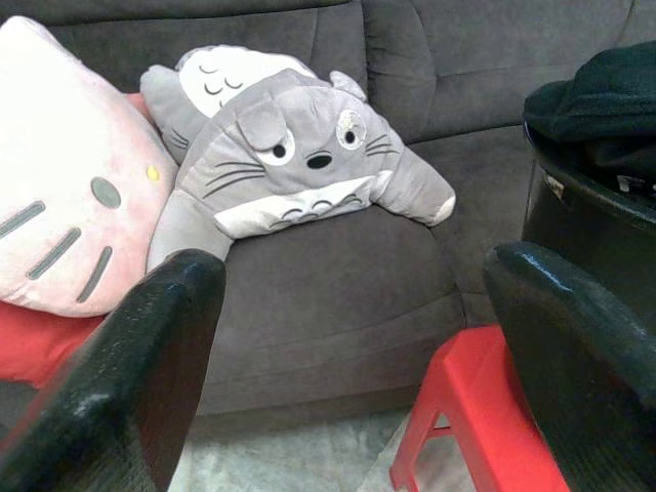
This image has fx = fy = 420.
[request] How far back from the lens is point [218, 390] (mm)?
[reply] 591mm.
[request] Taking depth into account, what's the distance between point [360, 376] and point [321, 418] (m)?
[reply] 0.169m.
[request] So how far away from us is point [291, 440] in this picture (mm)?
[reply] 828mm.
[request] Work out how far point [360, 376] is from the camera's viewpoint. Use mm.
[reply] 628mm.
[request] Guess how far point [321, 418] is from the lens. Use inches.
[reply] 29.2in.
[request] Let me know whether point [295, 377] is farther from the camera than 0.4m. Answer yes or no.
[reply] Yes.
